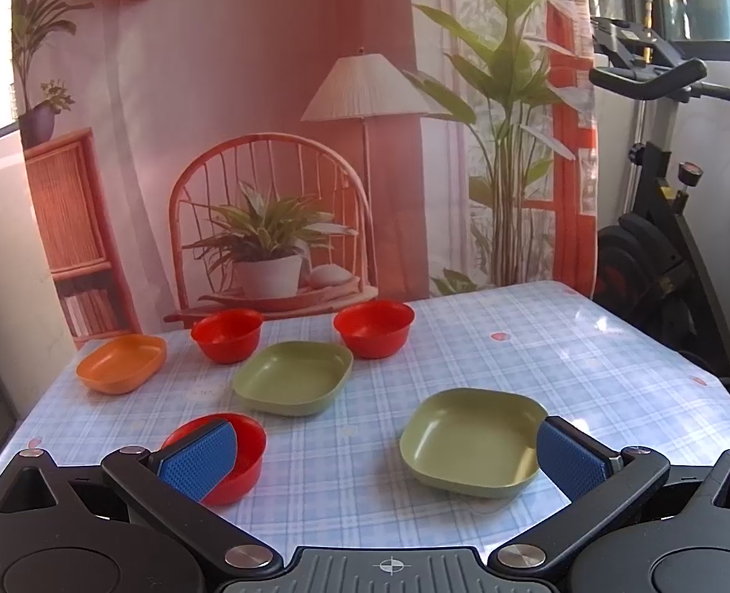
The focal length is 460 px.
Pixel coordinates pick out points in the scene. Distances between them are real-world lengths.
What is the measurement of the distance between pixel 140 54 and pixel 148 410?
65.5 centimetres

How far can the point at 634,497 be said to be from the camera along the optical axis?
65 millimetres

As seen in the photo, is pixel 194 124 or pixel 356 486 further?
pixel 194 124

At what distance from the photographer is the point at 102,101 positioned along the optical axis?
0.753 m

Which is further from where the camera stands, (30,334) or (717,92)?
(30,334)

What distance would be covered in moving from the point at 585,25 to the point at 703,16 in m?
0.655

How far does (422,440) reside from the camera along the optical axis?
18.28 inches

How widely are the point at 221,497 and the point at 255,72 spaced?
0.713 m

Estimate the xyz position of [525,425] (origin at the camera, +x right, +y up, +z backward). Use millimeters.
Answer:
(170, -137, -460)

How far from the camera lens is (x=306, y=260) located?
93.1 cm

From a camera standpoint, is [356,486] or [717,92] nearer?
[356,486]

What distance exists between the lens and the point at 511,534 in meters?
0.349

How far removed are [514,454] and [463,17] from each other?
76.8 cm

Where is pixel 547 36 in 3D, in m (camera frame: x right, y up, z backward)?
(0.360, 0.529, -0.774)

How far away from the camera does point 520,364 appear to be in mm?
593

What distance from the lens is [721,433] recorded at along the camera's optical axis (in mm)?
394

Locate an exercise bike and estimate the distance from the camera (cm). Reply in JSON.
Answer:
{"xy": [683, 242], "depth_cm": 77.4}

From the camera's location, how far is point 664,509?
0.071 meters
